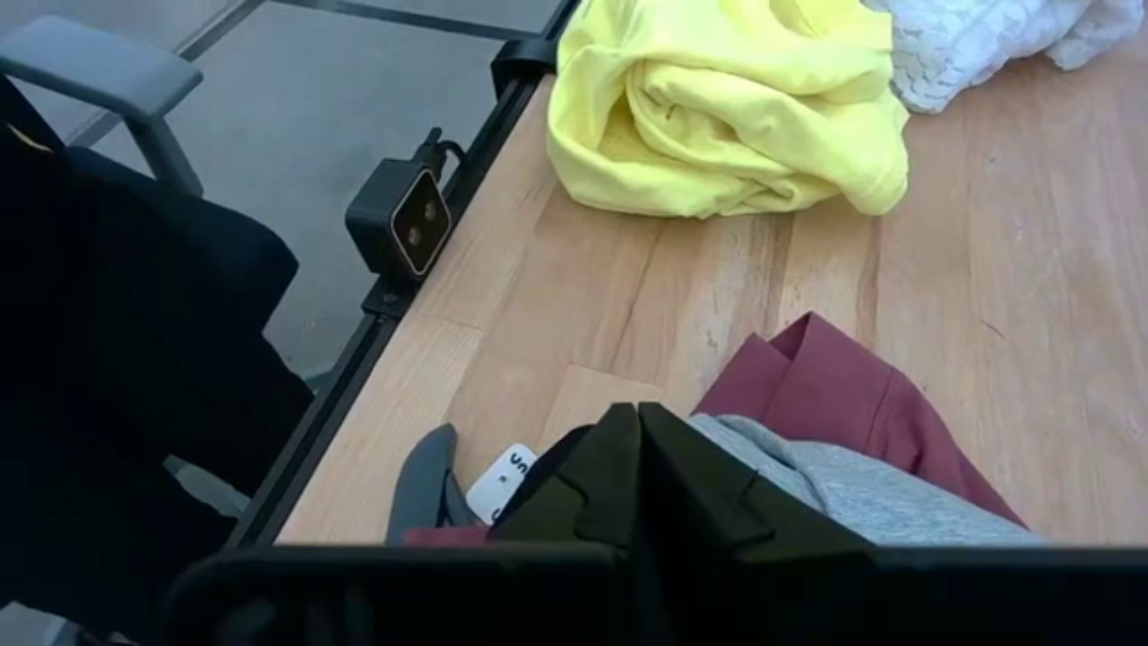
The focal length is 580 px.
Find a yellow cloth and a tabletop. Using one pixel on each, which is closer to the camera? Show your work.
Yellow cloth: pixel (727, 97), depth ≈ 27.8 cm
Tabletop: pixel (700, 286), depth ≈ 30.8 cm
Depths: 27.8 < 30.8
Closer: yellow cloth
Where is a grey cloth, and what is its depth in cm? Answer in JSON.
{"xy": [861, 503], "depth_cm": 18.4}
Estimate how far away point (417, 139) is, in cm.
161.0
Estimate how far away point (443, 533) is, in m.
0.231
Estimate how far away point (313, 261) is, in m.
1.383
